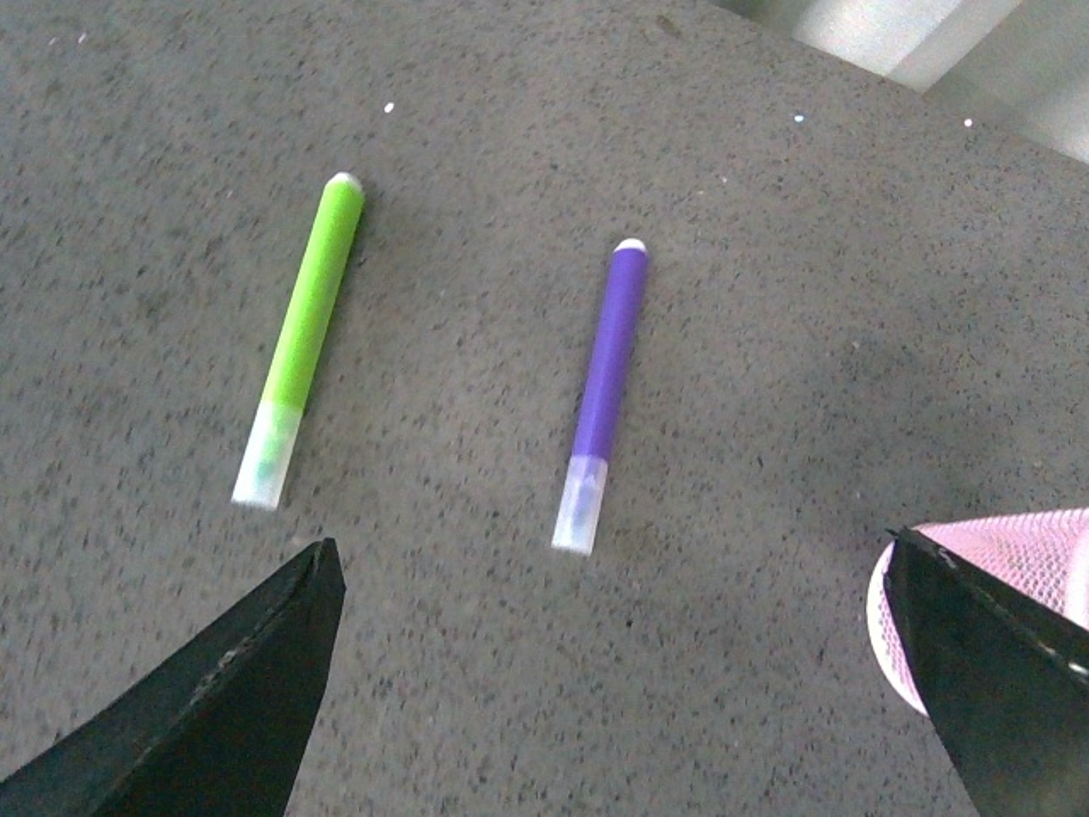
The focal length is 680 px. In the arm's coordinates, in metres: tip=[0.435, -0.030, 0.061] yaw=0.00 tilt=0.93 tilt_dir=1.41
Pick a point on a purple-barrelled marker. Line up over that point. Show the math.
Purple-barrelled marker: pixel (584, 489)
Where the gripper would land: (467, 637)
Gap right in the image ≈ 0.040 m
Gap up in the image ≈ 0.054 m
Image right, in the arm's axes = (cos(yaw), sin(yaw)) = (cos(0.00), sin(0.00)) = (1.000, 0.000)
Image up, in the arm's axes = (-sin(yaw), cos(yaw)) = (0.000, 1.000)
Move = gap right × image right + gap up × image up = 0.040 × (1.000, 0.000) + 0.054 × (0.000, 1.000) = (0.040, 0.054) m
New position = tip + move = (0.435, -0.030) + (0.040, 0.054) = (0.475, 0.024) m
Length of the move = √(0.040² + 0.054²) = 0.067 m
Already lined up (within 0.02 m)? 0.067 ≥ 0.02, so no
